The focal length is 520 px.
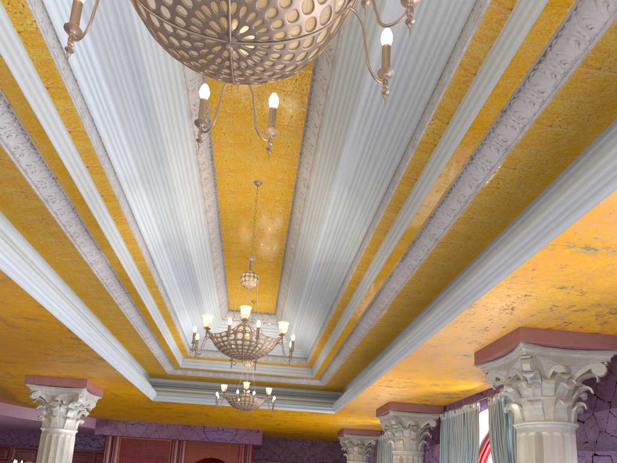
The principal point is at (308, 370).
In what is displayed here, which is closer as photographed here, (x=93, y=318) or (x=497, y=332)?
(x=497, y=332)

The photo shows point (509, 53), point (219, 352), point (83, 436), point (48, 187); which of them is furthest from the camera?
point (83, 436)

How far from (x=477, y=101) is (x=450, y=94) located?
25 cm

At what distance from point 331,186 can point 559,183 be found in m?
2.14

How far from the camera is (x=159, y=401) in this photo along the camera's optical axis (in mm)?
11202

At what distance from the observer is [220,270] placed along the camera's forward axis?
8.13 m

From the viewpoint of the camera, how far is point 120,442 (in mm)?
15781

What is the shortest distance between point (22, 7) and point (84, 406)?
7635 mm

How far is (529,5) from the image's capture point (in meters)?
2.55

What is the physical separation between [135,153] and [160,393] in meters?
7.13

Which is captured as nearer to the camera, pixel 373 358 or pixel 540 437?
pixel 540 437

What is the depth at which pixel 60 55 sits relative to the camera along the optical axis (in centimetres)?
330

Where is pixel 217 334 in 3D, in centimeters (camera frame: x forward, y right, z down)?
(522, -92, -36)

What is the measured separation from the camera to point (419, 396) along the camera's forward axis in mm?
9011

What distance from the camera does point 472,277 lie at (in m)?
4.32

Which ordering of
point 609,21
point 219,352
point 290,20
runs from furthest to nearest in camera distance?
1. point 219,352
2. point 609,21
3. point 290,20

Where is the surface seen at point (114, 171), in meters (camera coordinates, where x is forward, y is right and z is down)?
(4.61, -1.74, -1.78)

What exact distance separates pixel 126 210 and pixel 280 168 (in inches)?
66.2

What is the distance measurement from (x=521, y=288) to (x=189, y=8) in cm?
337

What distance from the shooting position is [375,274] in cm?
565

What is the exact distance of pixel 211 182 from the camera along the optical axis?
5.78 meters

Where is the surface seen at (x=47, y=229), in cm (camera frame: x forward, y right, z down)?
(477, -241, -130)

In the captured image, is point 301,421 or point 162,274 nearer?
point 162,274
